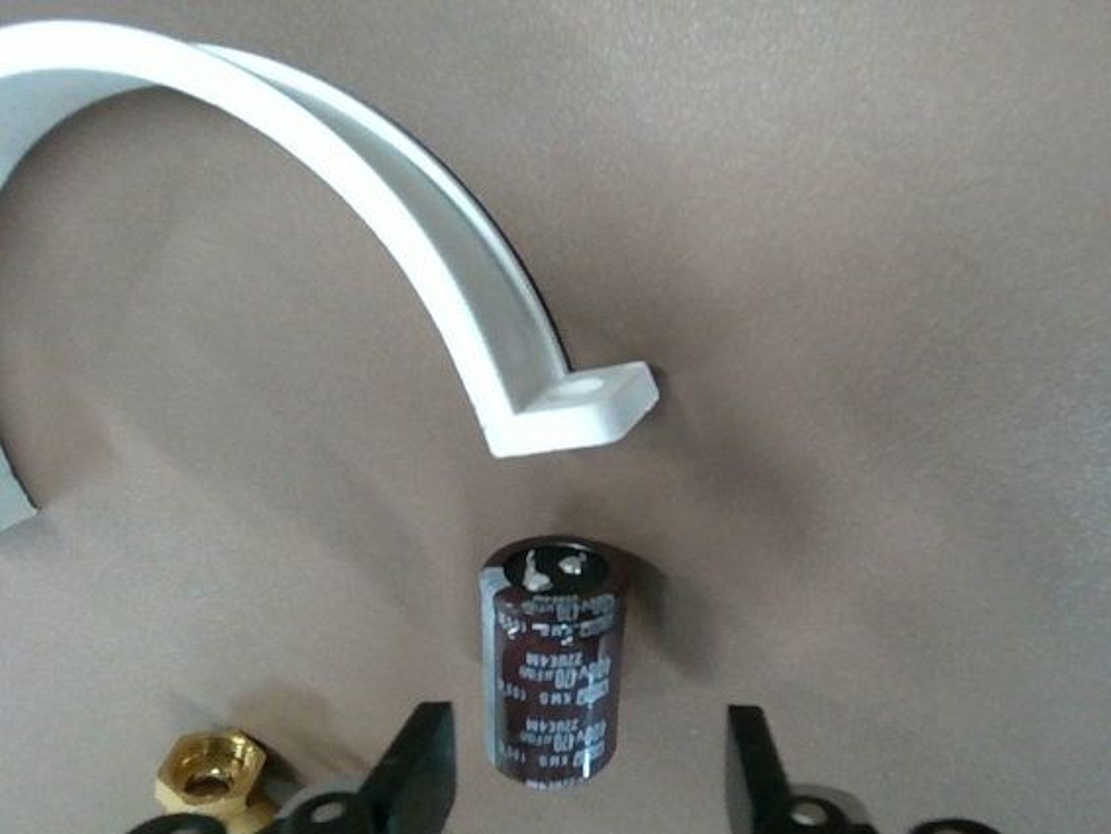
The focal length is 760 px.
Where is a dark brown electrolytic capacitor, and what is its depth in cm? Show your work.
Location: (558, 658)
Edges: (554, 536), (554, 787)
Size in pixels = 787 - 536 = 251 px
Physical size ≈ 5.2 cm
Depth = focal length × physical size / size in pixels = 760 × 5.2 / 251 = 15.7 cm
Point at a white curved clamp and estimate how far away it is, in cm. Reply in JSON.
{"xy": [393, 216], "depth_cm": 12.1}
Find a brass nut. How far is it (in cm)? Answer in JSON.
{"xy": [211, 770], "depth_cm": 20.8}
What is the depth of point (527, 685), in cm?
15.0
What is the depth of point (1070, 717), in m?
0.16
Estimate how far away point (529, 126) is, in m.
0.14
